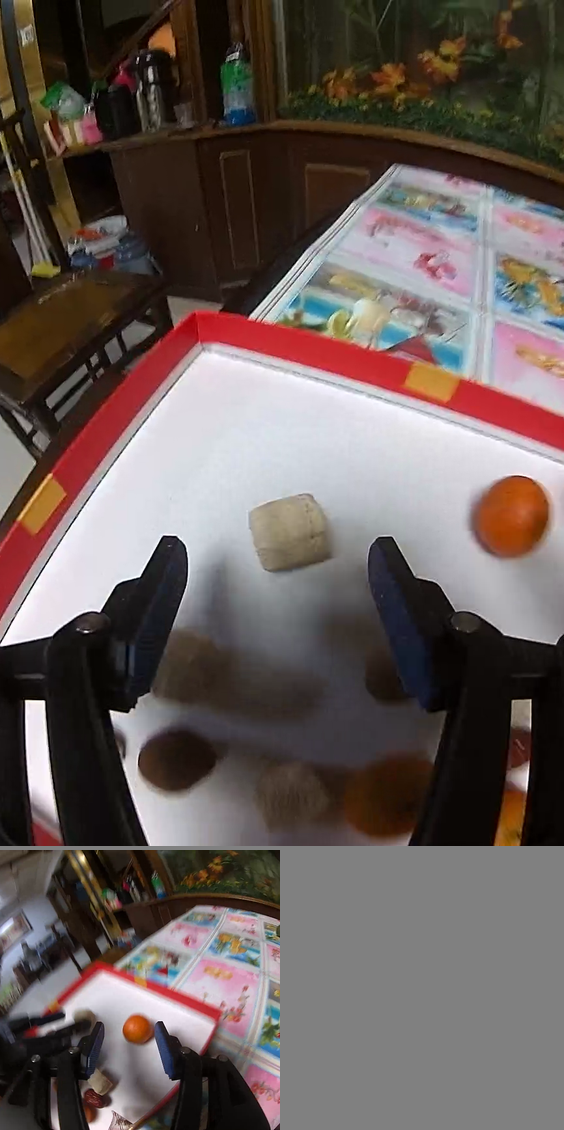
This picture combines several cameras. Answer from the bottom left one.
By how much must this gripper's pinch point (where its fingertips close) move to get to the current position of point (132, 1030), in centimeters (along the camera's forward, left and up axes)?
(0.8, -0.3, -0.4)

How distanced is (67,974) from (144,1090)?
2827mm

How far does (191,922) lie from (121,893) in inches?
54.56

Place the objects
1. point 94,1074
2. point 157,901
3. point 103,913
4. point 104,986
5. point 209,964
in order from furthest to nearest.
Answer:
point 103,913 → point 157,901 → point 104,986 → point 209,964 → point 94,1074

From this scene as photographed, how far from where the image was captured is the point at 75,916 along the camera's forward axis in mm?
892

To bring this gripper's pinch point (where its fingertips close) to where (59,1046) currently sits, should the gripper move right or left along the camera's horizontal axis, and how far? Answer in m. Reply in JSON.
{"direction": "left", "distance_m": 0.059}

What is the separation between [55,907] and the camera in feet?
10.852

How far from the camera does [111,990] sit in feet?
0.780

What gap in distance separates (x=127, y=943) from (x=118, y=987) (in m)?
1.530

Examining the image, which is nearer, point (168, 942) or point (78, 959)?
point (168, 942)

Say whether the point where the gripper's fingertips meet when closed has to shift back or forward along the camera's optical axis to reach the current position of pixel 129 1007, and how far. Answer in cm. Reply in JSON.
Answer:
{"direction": "forward", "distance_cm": 6.7}

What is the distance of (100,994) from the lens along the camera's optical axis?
24.1cm

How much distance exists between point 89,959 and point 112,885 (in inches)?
61.66

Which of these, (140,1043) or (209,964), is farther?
(209,964)

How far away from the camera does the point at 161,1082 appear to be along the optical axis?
109mm

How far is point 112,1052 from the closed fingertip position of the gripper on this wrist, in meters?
0.050

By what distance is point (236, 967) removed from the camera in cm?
19.3

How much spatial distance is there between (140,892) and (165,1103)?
1903 millimetres

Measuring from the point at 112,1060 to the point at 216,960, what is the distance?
9.65 inches

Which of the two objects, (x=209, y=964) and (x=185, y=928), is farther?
(x=185, y=928)

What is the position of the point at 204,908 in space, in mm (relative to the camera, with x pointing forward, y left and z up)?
(430, -275, 336)

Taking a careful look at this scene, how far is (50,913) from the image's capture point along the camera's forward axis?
3386 millimetres

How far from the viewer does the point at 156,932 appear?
4.695 ft

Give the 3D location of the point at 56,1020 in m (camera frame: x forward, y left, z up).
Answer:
(0.173, 0.130, -0.047)

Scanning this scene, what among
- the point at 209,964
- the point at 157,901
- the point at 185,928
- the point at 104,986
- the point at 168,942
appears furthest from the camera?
the point at 157,901

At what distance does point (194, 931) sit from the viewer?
12.78 inches

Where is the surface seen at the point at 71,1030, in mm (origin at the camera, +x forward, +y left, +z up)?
(129, 76, -45)
